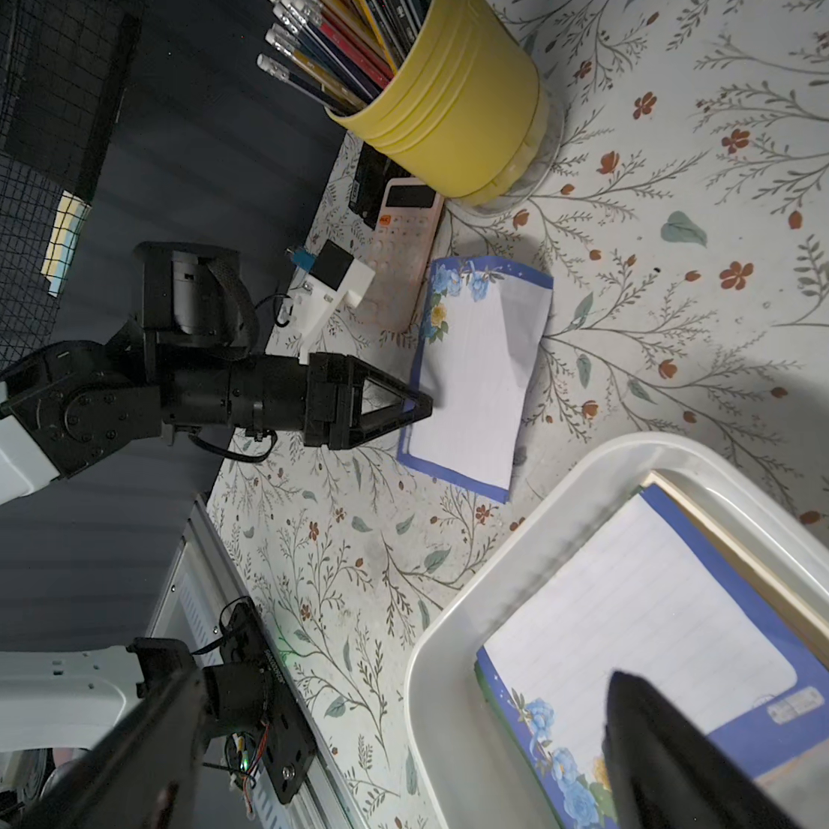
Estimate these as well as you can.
> Measure the sideways offset of the white storage box at [497, 591] from the jaws. In cm, please. Round it.
5 right
> How far away along the pointing direction is the white storage box at [497, 591] from the gripper fingertips in cm? Round it. Just the number.
17
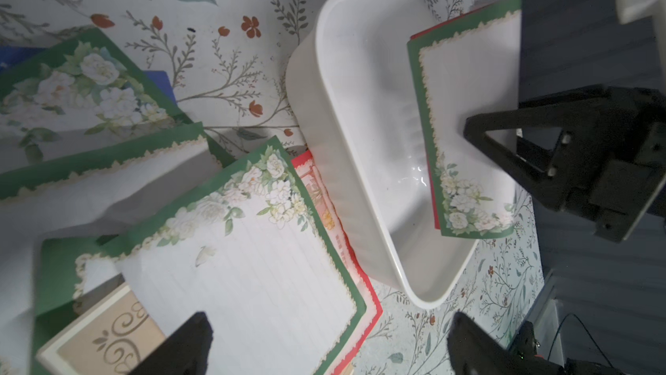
> Measure the sideways offset of the red sheet at [440, 26] from the jaws. In cm, please. Round it.
8 right
> How far away along the pointing direction is the red sheet at [440, 26] from the gripper fingertips in cm? Round it. Just the number.
15
